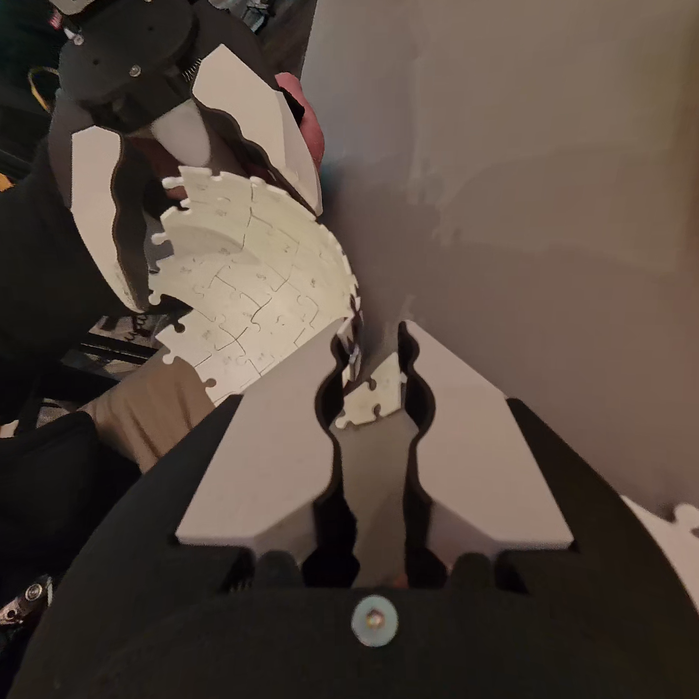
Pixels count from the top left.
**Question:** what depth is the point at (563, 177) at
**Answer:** The camera is 144 mm from the point at (563, 177).

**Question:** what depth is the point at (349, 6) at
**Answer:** The camera is 332 mm from the point at (349, 6).

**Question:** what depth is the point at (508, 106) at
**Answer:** The camera is 172 mm from the point at (508, 106).

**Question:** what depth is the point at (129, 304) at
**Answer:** The camera is 172 mm from the point at (129, 304).

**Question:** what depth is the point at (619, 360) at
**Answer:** The camera is 114 mm from the point at (619, 360).

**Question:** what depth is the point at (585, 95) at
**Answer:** The camera is 146 mm from the point at (585, 95).

